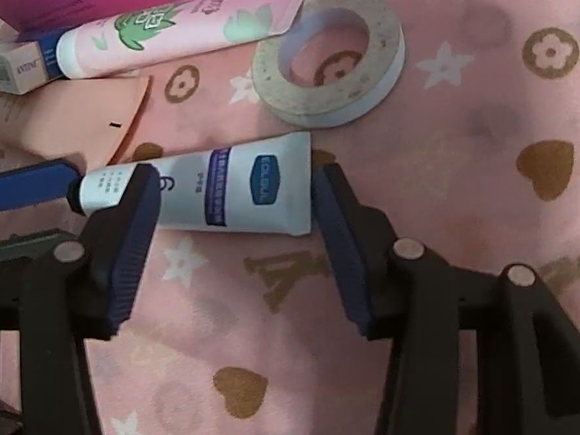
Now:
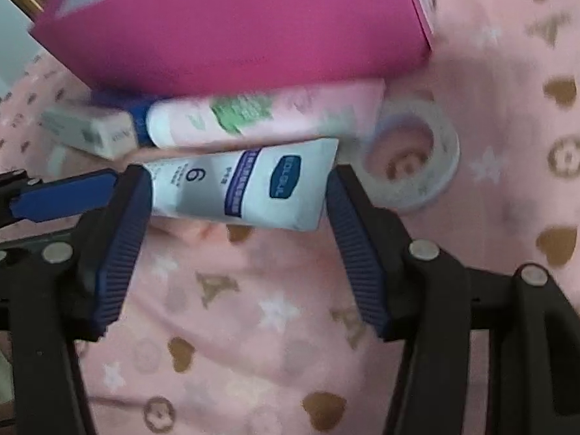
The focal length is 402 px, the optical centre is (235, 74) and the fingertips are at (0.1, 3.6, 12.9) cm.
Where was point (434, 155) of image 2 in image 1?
[369, 52]
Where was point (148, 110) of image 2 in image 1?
[59, 39]
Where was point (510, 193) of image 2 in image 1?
[477, 98]
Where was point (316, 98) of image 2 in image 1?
out of view
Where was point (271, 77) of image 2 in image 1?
out of view
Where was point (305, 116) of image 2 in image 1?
[212, 20]
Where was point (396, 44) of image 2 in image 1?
out of view
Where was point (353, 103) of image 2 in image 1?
[271, 2]
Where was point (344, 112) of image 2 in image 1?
[258, 12]
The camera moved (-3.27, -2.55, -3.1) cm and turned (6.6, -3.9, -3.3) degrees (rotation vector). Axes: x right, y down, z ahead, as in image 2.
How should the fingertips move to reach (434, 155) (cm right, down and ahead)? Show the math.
In image 1: (369, 52)
Lens distortion: too large to triangulate
Depth by eye ~ 16.1 cm
Right of the camera ~ 8.9 cm
Down from the camera ~ 3.6 cm
From the fingertips = (right, down, depth) - fingertips = (8.9, 3.6, 16.1) - (0.1, 3.6, 12.9) = (8.8, 0.0, 3.2) cm
If I closed now, would that point be between the fingertips? no
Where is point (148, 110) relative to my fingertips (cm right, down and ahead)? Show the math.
In image 1: (59, 39)
Lens distortion: too large to triangulate
Depth by eye ~ 26.7 cm
Right of the camera = (x - centre x) * depth / focal length = (148 - 235) * 26.7 / 402 = -5.8 cm
Down from the camera = (y - centre y) * depth / focal length = (110 - 74) * 26.7 / 402 = 2.4 cm
From the fingertips = (right, down, depth) - fingertips = (-5.8, 2.4, 26.7) - (0.1, 3.6, 12.9) = (-5.9, -1.2, 13.8) cm
If I closed now, would that point be between the fingertips? no
